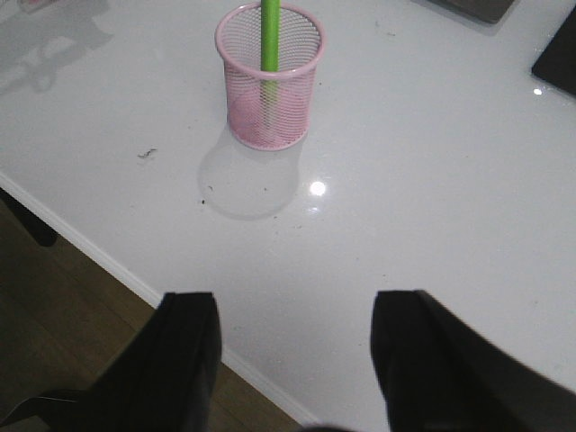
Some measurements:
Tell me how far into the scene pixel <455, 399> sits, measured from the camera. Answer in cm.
8.0

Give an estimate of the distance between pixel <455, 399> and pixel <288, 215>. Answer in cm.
31.3

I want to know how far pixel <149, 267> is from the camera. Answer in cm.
35.9

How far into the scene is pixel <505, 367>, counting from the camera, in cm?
8.0

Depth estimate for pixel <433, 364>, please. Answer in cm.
8.8

